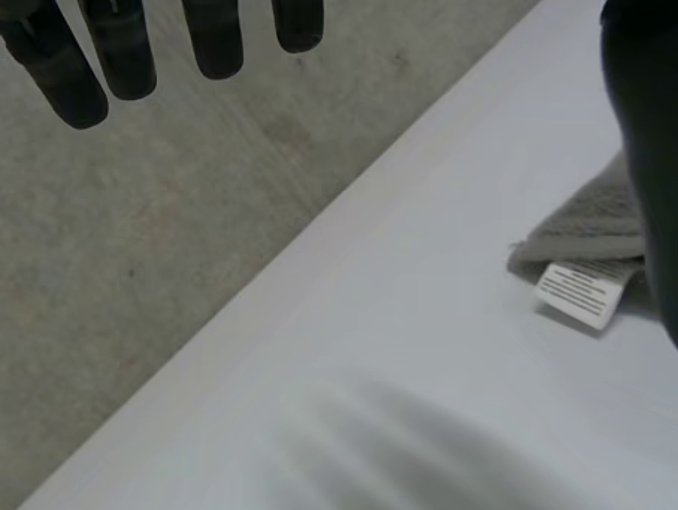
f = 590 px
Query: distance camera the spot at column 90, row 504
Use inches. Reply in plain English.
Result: From the viewpoint of this photo, the spot at column 90, row 504 is 19.6 in away.
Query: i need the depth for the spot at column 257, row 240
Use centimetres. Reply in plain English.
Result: In this image, the depth of the spot at column 257, row 240 is roughly 69.0 cm.
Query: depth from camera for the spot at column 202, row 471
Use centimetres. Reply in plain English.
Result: The camera sees the spot at column 202, row 471 at a depth of 41.9 cm.
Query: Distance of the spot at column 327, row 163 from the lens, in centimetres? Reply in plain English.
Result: The spot at column 327, row 163 sits 72.3 cm from the camera.
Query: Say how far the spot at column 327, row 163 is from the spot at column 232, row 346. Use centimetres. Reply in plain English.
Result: Going straight from the spot at column 327, row 163 to the spot at column 232, row 346 covers 27.0 cm.
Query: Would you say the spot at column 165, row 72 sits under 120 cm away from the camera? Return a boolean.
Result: true
